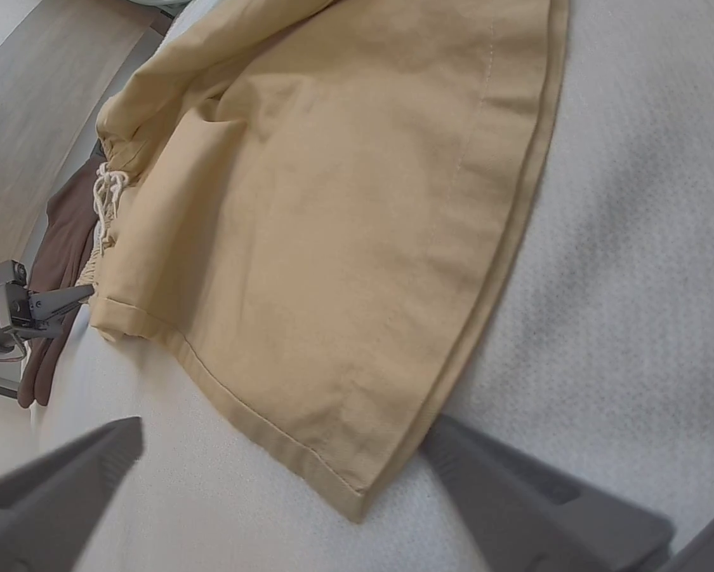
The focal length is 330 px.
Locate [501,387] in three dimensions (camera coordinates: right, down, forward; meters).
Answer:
(0.033, 0.023, 0.073)

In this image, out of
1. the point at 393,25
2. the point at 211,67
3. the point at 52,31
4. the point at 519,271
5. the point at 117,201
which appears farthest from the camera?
the point at 52,31

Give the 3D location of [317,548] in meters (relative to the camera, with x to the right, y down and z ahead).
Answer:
(-0.008, 0.076, 0.081)

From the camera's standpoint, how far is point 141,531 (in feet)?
0.41

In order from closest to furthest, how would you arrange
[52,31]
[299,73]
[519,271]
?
1. [519,271]
2. [299,73]
3. [52,31]

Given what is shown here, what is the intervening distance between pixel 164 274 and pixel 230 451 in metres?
0.10

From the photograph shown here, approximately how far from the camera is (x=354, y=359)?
3.78 inches

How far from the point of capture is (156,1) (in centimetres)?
76.8

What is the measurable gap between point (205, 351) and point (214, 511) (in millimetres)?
68

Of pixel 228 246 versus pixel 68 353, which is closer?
pixel 228 246

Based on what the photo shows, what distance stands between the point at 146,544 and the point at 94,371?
173 millimetres

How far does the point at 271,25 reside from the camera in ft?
0.47

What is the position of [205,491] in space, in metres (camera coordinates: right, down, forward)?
(-0.056, 0.085, 0.111)

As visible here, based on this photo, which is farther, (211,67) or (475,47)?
(211,67)

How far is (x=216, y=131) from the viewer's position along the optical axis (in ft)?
0.55

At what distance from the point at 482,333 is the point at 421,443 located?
3.2 centimetres

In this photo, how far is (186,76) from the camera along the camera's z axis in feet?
0.64

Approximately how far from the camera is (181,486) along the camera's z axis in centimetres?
12.0

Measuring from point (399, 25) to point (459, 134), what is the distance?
6.2cm

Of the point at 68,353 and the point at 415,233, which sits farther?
the point at 68,353

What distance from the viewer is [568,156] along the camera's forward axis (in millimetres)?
77

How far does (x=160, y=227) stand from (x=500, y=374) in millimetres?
159

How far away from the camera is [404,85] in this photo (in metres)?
0.12
